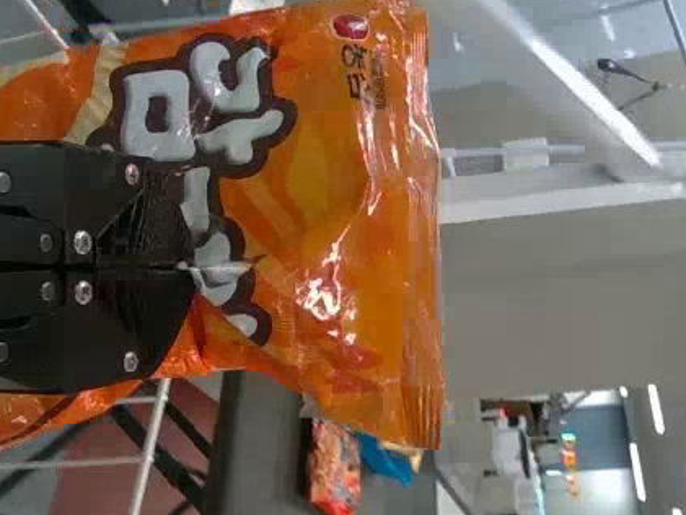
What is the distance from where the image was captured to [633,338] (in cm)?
164.0

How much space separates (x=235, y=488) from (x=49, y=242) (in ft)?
2.684

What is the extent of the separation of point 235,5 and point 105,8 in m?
1.037

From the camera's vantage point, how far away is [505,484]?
273.19 inches

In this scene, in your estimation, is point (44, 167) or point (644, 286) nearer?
point (44, 167)

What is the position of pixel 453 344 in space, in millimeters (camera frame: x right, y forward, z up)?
(307, 1753, -242)

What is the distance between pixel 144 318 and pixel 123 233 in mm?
21

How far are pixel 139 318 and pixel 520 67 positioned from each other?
0.493 ft

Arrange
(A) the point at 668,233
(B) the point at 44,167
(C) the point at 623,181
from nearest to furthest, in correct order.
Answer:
1. (B) the point at 44,167
2. (C) the point at 623,181
3. (A) the point at 668,233

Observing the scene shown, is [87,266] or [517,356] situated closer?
[87,266]

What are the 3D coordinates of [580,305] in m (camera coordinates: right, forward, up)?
(0.598, 1.563, -0.122)

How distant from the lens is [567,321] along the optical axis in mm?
1617

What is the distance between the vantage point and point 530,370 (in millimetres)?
1818

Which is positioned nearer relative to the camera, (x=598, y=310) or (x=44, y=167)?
(x=44, y=167)

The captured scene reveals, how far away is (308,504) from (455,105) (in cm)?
124.2

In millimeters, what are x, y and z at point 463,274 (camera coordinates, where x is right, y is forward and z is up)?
(295, 1548, -42)

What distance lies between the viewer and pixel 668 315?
154.8 centimetres

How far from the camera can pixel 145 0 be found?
2.138 meters

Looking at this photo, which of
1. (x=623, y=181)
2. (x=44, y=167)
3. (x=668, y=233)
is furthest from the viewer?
(x=668, y=233)

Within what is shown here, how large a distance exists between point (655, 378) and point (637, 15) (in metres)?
1.027

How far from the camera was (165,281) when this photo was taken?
166 millimetres

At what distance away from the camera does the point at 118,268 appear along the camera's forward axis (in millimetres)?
150

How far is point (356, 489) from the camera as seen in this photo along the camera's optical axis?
3.939ft
